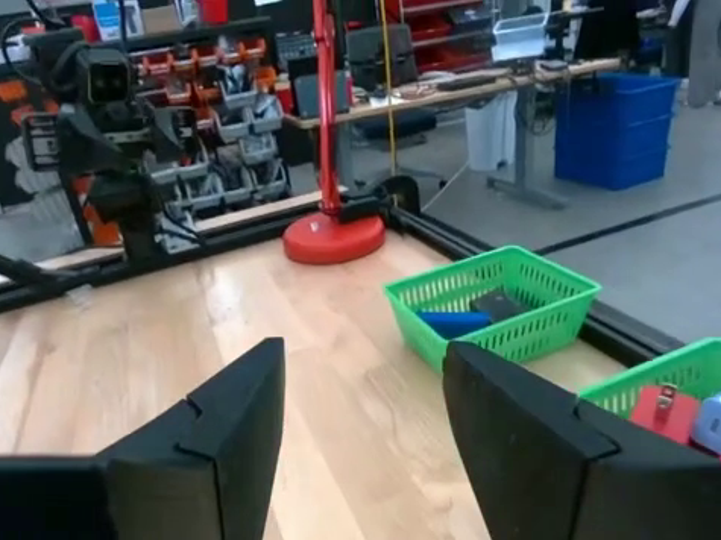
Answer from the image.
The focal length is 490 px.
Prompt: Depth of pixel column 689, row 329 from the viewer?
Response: 180.6 centimetres

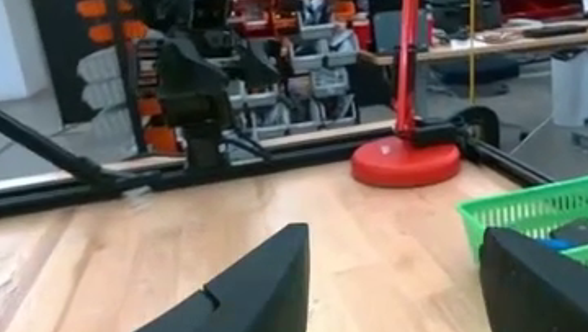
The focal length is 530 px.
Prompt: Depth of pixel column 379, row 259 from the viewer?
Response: 49.3 centimetres

